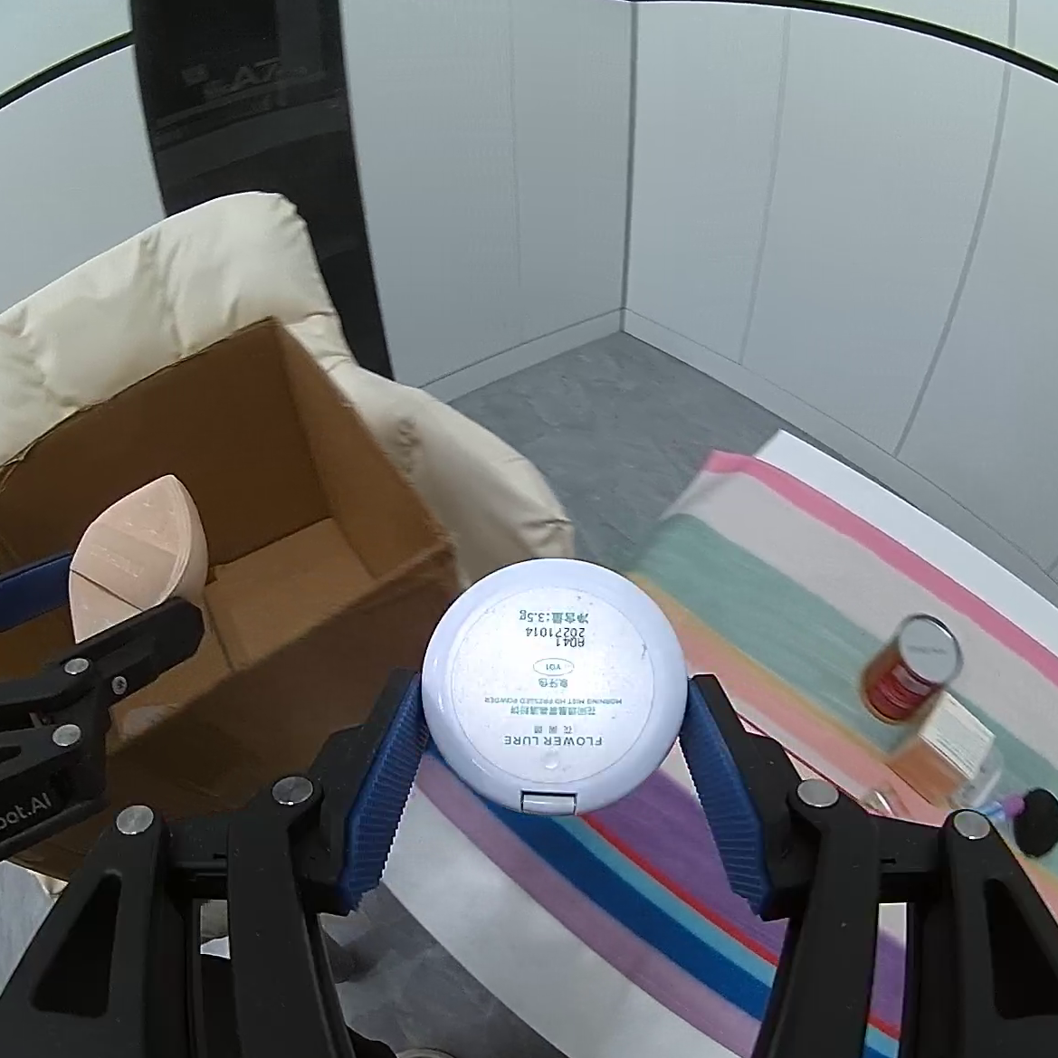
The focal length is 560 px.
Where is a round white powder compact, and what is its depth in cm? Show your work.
Position in the image: (549, 684)
Edge pixels: (423, 686), (687, 686)
Span in pixels = 687 - 423 = 264 px
True span: about 5.5 cm
Distance from the camera = focal length * true span / span in pixels = 560 * 5.5 / 264 = 11.7 cm
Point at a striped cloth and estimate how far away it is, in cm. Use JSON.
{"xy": [771, 604], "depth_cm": 40.4}
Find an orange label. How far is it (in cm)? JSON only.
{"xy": [952, 748], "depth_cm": 26.3}
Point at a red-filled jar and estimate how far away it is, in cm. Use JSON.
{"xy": [909, 670], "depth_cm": 29.8}
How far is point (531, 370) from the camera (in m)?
1.477
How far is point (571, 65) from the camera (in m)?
0.940
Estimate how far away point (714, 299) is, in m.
1.298
